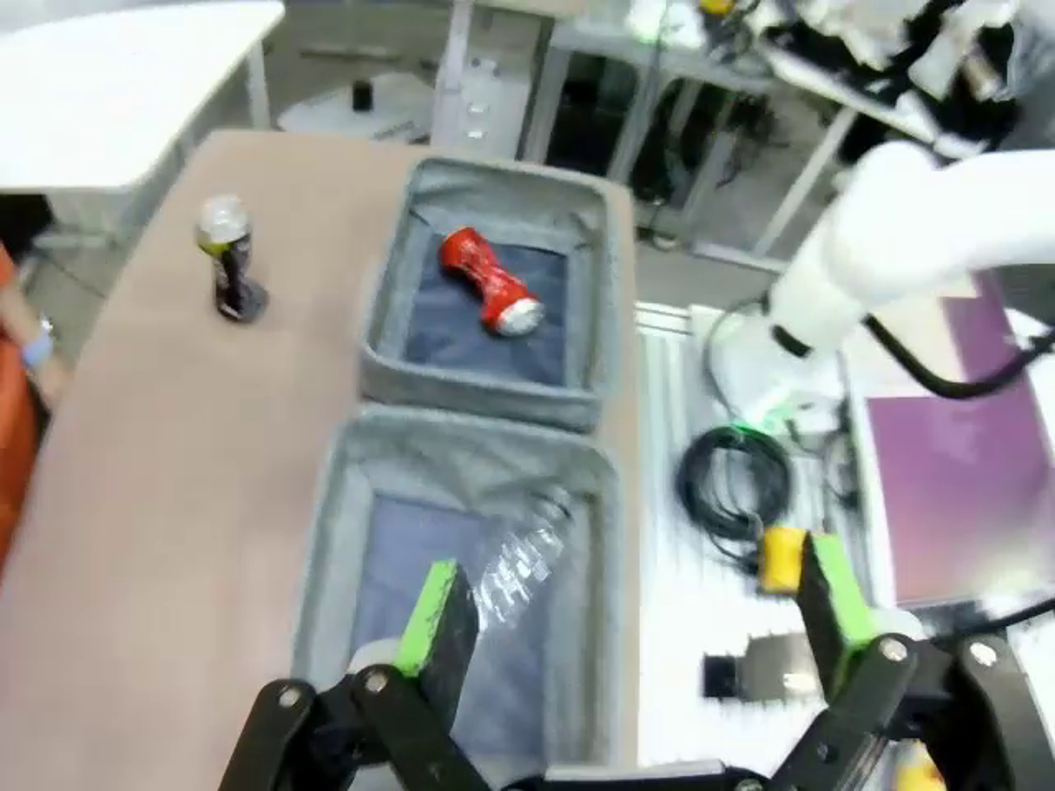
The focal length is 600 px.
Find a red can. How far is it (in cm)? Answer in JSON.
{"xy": [515, 312], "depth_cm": 56.5}
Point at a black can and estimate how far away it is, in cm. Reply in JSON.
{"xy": [225, 231], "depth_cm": 46.4}
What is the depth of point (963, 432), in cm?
71.9
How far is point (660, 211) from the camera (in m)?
1.908
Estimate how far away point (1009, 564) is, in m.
0.614
